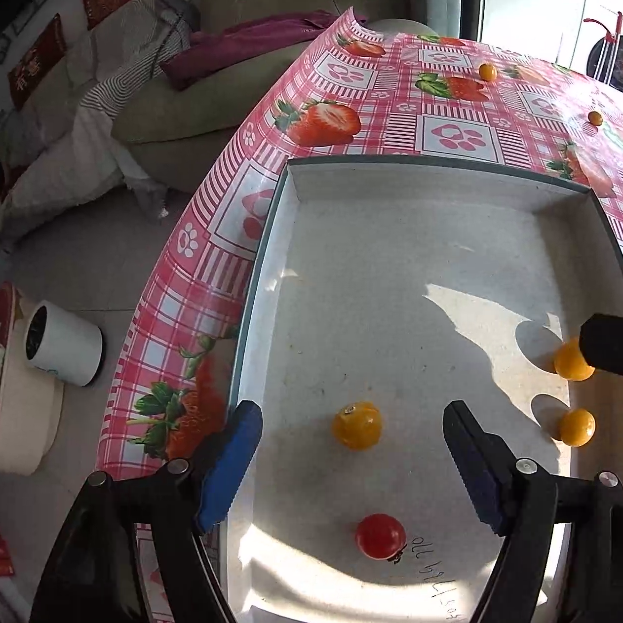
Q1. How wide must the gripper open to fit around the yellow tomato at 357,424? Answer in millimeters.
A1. About 22 mm.

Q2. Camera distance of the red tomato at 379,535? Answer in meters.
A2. About 0.104 m.

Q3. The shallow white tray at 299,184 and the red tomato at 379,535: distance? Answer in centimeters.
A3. About 19.7 cm.

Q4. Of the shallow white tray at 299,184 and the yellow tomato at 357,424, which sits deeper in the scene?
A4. The shallow white tray.

